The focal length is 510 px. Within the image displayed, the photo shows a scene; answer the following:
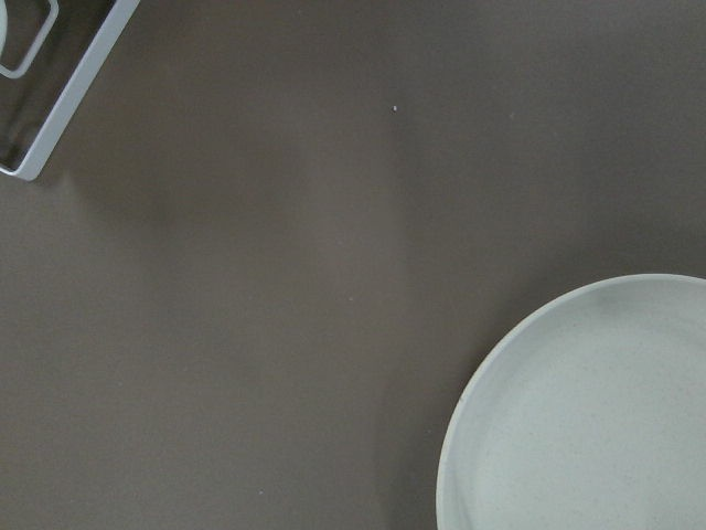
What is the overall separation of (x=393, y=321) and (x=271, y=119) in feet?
0.40

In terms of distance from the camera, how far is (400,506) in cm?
25.7

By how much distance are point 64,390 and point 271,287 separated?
0.12 m

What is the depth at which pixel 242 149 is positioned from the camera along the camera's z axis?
26.3 cm

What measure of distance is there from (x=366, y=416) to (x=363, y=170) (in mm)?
125

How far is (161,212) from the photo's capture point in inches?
10.32

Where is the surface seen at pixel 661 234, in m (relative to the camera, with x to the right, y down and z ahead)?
(0.158, -0.017, 0.262)

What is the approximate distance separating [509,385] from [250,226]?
151 millimetres

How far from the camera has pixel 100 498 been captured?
0.26 metres

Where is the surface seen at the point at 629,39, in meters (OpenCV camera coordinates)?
(0.143, -0.119, 0.265)

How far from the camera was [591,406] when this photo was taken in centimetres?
25.6

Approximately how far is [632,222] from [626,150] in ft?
0.12

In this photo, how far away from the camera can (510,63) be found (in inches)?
10.43

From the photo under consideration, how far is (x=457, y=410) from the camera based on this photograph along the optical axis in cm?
23.8

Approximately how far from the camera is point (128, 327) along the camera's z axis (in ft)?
0.85

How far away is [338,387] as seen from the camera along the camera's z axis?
10.20 inches

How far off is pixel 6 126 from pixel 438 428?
0.27 m

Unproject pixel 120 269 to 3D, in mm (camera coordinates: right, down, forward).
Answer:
(-118, 1, 261)
